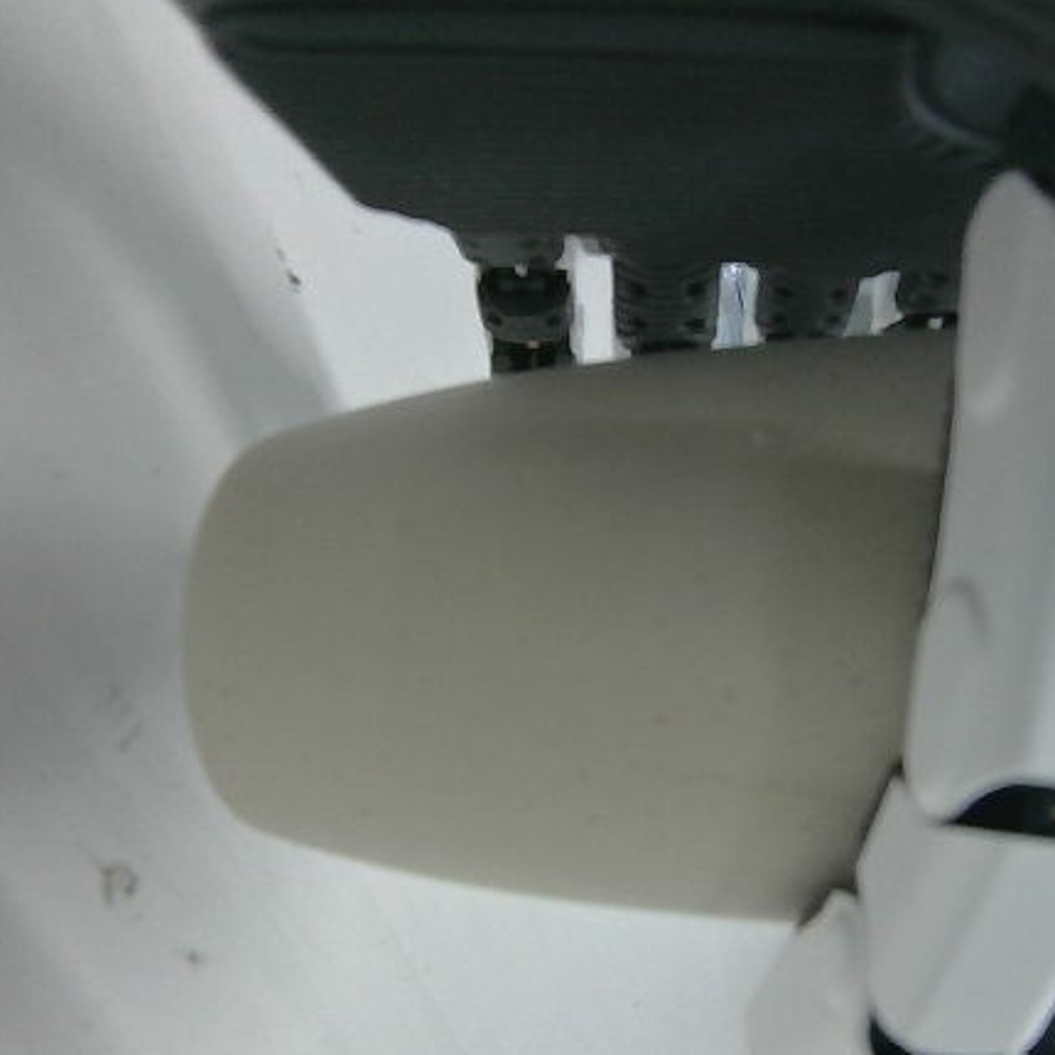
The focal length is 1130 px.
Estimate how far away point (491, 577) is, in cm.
11.8
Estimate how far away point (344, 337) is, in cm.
28.1
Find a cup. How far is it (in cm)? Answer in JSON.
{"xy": [575, 639], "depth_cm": 11.5}
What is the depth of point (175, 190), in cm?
22.4
